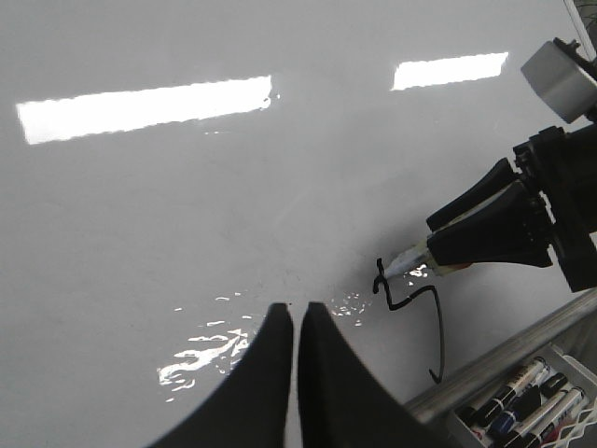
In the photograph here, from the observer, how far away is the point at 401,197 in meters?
0.361

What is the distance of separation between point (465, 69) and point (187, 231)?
1.069 ft

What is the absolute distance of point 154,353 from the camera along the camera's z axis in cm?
25.1

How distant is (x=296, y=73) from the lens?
0.353 meters

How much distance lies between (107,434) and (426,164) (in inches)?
11.63

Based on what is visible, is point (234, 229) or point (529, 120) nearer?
point (234, 229)

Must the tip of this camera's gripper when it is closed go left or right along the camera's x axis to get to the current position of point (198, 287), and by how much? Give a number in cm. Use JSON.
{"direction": "left", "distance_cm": 5.9}

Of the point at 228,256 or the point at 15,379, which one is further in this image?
the point at 228,256

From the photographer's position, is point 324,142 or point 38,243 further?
point 324,142

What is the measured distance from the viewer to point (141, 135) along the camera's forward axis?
11.23 inches

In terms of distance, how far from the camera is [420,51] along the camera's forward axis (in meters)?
0.428

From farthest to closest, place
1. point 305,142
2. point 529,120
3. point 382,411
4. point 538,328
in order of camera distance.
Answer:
point 529,120 > point 538,328 > point 305,142 > point 382,411

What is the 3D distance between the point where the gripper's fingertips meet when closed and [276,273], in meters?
0.180

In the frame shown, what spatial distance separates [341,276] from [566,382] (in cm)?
43.5

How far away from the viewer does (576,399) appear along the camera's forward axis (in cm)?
54.6

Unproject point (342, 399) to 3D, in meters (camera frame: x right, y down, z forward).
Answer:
(0.007, 0.030, 0.072)

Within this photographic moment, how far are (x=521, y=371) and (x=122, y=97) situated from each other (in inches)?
21.21

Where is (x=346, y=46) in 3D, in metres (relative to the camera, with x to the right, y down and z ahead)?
(0.040, -0.133, 0.387)

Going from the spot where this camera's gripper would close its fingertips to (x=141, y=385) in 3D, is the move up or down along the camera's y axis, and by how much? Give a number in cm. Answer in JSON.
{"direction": "down", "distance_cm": 6.2}

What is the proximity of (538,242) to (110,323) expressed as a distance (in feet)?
0.819

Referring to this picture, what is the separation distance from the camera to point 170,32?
0.314 metres

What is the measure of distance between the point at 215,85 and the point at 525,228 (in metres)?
0.221

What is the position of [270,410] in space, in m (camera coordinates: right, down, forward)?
(-0.004, 0.030, 0.068)

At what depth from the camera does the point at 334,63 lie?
37.5cm

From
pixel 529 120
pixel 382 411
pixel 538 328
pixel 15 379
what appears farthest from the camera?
pixel 529 120

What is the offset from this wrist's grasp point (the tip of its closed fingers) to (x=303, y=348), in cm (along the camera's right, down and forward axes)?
(0.1, -0.4, -2.2)

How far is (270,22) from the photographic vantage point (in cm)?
35.7
